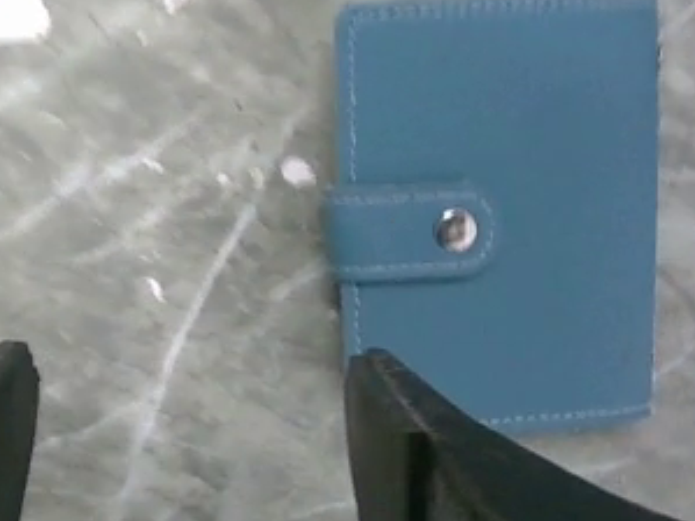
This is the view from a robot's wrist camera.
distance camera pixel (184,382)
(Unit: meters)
~0.236 meters

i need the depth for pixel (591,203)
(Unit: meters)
~0.229 meters

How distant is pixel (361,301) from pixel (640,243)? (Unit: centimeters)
~7.1 centimeters

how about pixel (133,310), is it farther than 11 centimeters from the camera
yes

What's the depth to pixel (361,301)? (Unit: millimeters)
~219 millimeters

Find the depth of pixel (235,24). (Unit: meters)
~0.221 meters

